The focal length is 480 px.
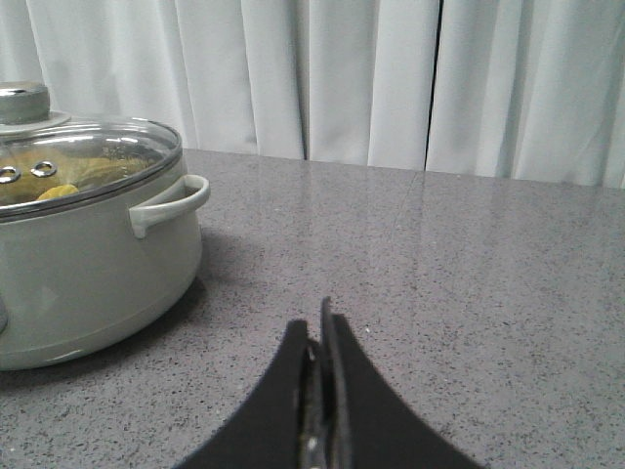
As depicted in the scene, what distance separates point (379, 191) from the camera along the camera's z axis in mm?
683

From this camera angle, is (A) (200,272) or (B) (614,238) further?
(B) (614,238)

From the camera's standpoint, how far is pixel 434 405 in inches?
13.25

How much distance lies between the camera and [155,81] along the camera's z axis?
2.783ft

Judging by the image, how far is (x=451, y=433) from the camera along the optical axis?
0.32 metres

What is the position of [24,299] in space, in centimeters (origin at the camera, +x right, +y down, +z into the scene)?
(-19.1, 5.1, 32.5)

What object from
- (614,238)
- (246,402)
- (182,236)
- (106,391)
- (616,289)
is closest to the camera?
(246,402)

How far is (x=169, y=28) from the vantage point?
777 millimetres

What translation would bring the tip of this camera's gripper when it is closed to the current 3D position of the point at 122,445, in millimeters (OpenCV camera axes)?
(-123, 111, 196)

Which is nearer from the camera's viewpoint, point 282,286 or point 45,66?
point 282,286

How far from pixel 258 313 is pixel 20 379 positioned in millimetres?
188

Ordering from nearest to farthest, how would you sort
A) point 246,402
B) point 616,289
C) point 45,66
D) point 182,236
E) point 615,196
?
point 246,402 → point 182,236 → point 616,289 → point 615,196 → point 45,66

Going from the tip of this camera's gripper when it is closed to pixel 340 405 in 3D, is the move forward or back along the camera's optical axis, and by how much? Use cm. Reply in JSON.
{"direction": "back", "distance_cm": 3.9}

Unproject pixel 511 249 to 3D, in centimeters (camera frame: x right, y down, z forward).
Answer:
(22.0, 2.9, 52.9)

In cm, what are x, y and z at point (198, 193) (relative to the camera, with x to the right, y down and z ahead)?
(-8.4, -2.2, 36.6)

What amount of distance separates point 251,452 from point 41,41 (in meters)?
0.99

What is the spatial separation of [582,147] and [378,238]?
340 mm

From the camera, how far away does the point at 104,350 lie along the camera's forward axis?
0.39m

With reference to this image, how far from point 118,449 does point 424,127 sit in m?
0.58

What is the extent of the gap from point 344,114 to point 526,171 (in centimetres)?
28.5

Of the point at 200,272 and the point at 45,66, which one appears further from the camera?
the point at 45,66

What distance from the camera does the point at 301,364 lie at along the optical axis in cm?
9.0

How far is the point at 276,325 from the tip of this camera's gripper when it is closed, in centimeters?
30.8

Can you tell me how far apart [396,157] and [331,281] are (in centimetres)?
34.6

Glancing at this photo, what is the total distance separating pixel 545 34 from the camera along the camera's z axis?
2.036 feet

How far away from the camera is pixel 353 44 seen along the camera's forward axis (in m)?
0.71

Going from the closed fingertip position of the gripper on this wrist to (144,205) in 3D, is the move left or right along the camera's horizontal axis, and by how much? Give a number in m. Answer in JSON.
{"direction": "left", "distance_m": 0.123}
